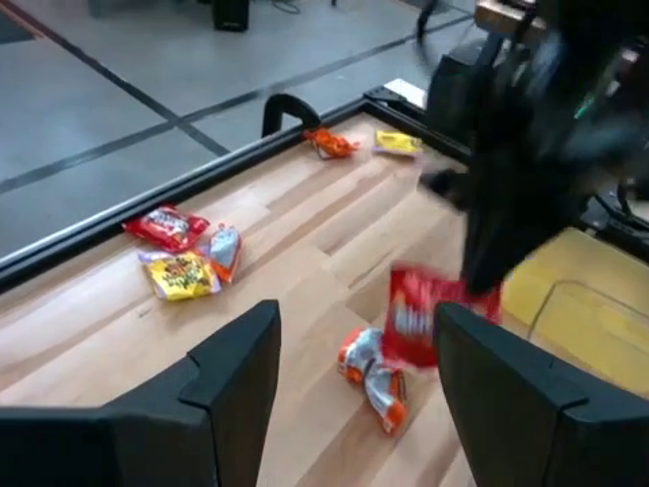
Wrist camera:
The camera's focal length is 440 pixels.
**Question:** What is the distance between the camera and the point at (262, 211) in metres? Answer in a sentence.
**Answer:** The depth is 0.56m.

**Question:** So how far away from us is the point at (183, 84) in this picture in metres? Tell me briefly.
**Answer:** Approximately 2.62m.

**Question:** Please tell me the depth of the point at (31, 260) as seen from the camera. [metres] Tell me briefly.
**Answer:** Maybe 0.43m.

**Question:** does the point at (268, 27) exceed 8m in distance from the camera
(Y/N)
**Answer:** N

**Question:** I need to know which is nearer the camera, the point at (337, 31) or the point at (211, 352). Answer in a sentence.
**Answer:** That would be the point at (211, 352).

